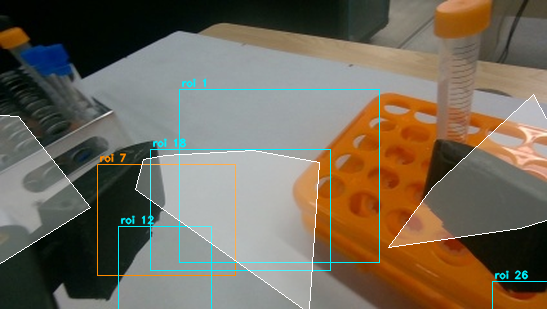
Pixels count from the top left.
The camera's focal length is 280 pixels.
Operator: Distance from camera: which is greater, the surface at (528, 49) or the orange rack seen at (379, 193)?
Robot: The surface at (528, 49).
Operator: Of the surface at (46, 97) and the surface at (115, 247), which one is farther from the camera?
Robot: The surface at (46, 97).
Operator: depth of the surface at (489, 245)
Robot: 7.0 cm.
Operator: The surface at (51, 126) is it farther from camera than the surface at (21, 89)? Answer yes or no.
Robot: No.
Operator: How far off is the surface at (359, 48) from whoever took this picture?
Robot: 43.2 cm.
